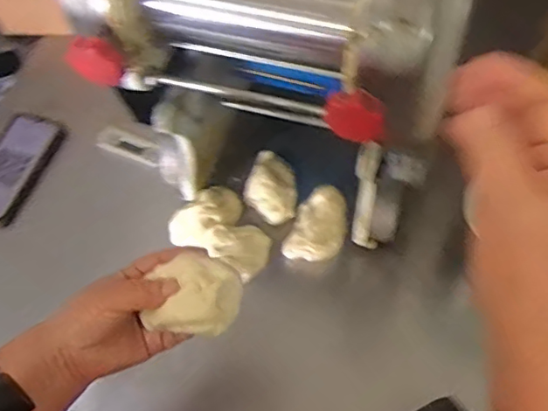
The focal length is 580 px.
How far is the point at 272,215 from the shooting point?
69.5cm

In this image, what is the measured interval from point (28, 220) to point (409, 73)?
55.2cm

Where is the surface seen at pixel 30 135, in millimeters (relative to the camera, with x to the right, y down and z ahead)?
(-331, -96, 793)

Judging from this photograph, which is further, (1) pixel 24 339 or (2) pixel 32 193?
(2) pixel 32 193

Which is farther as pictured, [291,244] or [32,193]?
[32,193]

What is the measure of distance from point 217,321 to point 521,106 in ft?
0.850

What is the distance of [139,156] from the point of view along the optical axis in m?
0.783

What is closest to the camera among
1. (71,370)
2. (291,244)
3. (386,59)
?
(386,59)

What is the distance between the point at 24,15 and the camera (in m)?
0.881

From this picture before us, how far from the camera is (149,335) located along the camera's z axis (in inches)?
18.46

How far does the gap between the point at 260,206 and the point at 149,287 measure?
274 mm

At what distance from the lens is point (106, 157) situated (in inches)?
30.71

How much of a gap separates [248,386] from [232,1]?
57.3cm

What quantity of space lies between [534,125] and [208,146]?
0.471 m

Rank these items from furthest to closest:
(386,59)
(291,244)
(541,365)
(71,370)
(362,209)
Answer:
1. (291,244)
2. (362,209)
3. (71,370)
4. (386,59)
5. (541,365)

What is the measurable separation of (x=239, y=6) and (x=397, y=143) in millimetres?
166

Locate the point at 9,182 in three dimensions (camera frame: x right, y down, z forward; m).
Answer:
(-0.348, -0.030, 0.768)

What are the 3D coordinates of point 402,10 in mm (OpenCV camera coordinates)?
(88, -133, 390)

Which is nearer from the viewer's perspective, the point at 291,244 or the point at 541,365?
the point at 541,365

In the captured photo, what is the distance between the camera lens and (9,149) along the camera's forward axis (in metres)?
0.778

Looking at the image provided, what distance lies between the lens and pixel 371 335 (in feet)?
2.781

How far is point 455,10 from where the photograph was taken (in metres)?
0.410

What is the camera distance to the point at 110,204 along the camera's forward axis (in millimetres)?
779
